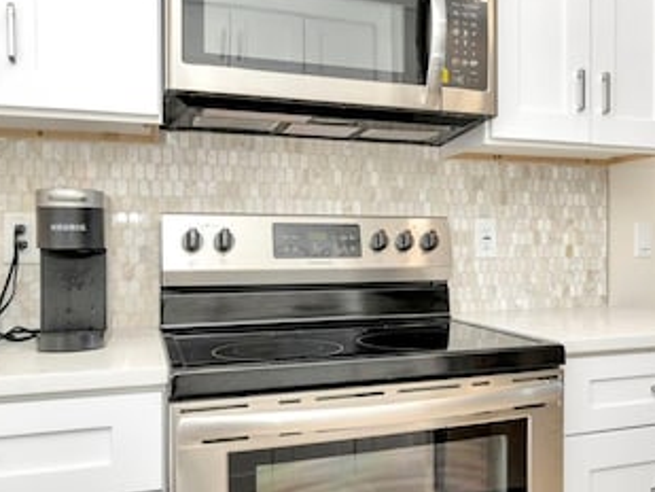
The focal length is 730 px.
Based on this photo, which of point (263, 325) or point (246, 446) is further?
point (263, 325)

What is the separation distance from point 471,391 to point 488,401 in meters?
0.05

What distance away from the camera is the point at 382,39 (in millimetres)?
1737

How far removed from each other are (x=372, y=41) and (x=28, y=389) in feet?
3.37

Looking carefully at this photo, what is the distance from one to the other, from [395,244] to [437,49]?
567 millimetres

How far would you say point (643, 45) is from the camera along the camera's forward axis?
195 cm

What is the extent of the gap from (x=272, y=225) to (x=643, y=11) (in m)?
1.17

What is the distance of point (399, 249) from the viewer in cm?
204

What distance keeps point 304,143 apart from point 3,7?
2.56 ft

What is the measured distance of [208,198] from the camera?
1.97 metres

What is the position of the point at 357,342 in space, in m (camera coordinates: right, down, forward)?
(0.07, 0.22, 1.64)

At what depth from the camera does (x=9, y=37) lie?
5.10 ft

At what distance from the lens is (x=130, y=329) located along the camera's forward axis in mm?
1893

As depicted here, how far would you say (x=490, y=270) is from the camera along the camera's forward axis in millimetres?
2198

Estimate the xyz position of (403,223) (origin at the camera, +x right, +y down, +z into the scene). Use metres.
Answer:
(0.22, -0.06, 2.05)

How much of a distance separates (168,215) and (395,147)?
672mm

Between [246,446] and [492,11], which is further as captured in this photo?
[492,11]

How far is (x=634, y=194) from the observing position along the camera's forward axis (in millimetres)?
2285

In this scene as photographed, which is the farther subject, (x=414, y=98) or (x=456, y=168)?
(x=456, y=168)

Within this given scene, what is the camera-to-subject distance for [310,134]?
6.69 ft

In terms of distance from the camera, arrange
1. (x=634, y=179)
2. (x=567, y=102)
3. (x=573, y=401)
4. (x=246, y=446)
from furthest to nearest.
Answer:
(x=634, y=179), (x=567, y=102), (x=573, y=401), (x=246, y=446)

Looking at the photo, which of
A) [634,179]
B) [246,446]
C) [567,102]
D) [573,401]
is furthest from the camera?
[634,179]

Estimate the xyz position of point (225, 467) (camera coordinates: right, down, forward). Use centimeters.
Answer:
(-17, 39, 132)
